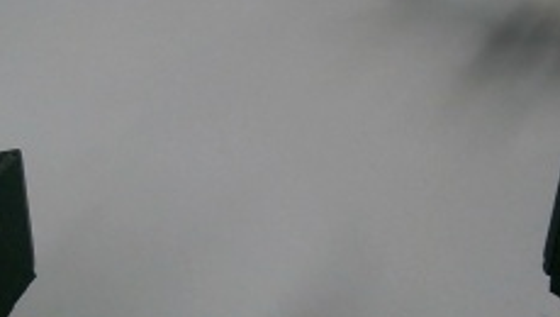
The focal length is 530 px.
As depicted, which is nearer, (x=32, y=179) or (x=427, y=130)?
(x=32, y=179)

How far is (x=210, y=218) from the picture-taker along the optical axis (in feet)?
0.72

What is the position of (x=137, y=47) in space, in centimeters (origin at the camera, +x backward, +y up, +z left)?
(-28.9, 6.2, 8.0)

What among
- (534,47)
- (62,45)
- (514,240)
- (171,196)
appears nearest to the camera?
(171,196)

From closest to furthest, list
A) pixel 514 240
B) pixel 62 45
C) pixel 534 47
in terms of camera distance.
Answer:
pixel 514 240 → pixel 62 45 → pixel 534 47

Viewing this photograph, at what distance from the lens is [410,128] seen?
0.29m

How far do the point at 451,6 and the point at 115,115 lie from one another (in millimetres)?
276

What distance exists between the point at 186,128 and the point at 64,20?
10.9cm

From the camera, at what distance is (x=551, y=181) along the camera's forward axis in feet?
0.94

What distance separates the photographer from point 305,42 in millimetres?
330

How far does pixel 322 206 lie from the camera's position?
23.9 cm

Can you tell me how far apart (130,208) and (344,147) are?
112 millimetres

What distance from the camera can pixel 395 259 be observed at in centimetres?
22.7

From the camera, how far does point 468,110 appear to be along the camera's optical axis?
31.5cm

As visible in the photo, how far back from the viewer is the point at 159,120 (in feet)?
0.83

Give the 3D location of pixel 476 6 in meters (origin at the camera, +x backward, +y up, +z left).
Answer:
(-0.412, 0.118, -0.150)

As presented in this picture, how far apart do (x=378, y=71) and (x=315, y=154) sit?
0.09 metres

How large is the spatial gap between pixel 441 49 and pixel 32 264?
1.054 feet

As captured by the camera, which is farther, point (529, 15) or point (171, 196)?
point (529, 15)

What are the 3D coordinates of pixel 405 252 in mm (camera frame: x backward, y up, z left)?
(-231, -40, -53)

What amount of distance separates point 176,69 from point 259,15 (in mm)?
83

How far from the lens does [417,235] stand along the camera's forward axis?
0.24 m

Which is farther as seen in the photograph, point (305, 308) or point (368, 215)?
point (368, 215)
